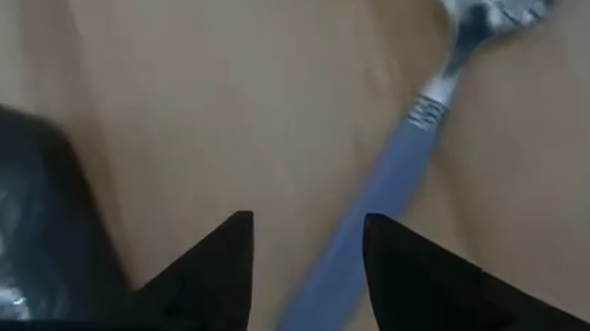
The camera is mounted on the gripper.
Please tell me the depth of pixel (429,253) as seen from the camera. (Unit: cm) 8.3 cm
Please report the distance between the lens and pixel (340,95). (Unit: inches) 6.0 in
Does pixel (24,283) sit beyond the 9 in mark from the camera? No
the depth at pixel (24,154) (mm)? 152 mm
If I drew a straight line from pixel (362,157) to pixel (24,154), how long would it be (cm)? 11.5 cm
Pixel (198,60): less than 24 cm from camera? Yes
